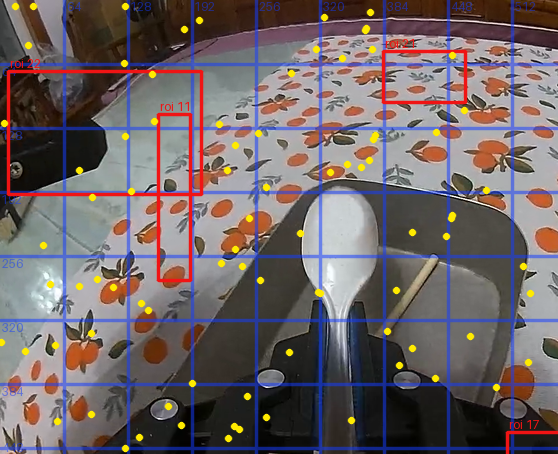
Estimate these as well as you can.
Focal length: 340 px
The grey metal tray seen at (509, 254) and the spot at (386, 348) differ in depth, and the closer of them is the spot at (386, 348).
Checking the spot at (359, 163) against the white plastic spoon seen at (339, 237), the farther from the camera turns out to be the spot at (359, 163).
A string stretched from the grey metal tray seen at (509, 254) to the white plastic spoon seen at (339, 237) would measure 8.9cm.
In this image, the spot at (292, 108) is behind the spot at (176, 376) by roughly 25.8cm.
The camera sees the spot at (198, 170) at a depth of 36.0cm.
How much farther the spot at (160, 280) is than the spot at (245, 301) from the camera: 9.5cm.
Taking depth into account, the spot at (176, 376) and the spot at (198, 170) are 25.9cm apart.
